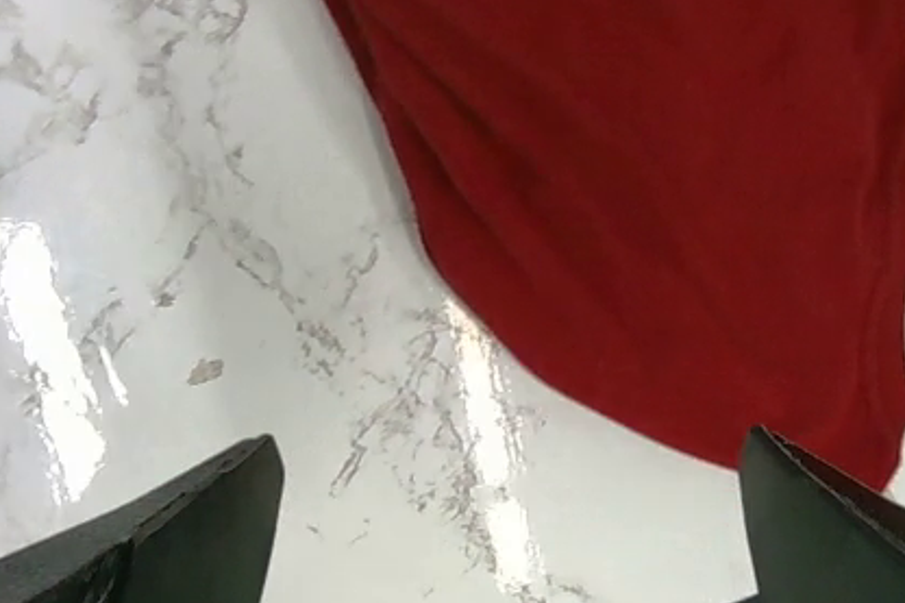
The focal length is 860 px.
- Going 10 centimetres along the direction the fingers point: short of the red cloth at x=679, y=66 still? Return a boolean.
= true
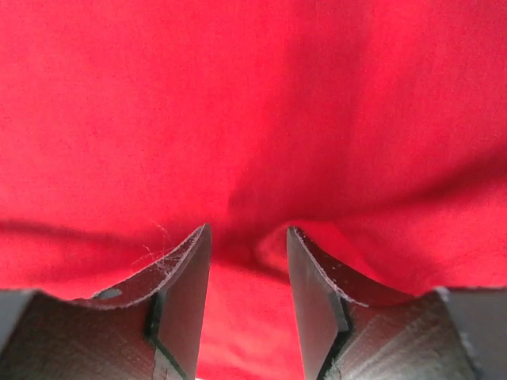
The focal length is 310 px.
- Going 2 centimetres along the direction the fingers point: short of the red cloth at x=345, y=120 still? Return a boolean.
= true
